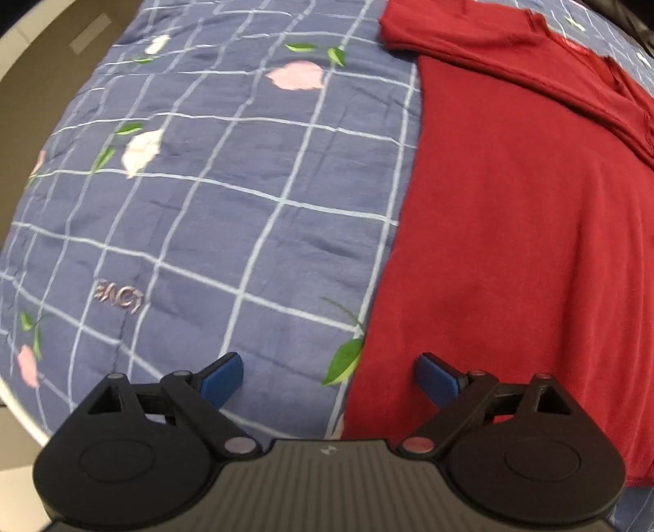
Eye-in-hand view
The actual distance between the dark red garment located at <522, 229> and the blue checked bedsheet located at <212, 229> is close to 8.1 inches.
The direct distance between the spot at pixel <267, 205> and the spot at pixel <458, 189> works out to 5.0 inches.
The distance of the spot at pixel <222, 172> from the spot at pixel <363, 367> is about 6.6 inches.
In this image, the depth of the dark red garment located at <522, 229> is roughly 6.6 inches.
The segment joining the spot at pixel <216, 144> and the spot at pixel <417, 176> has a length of 6.1 inches.
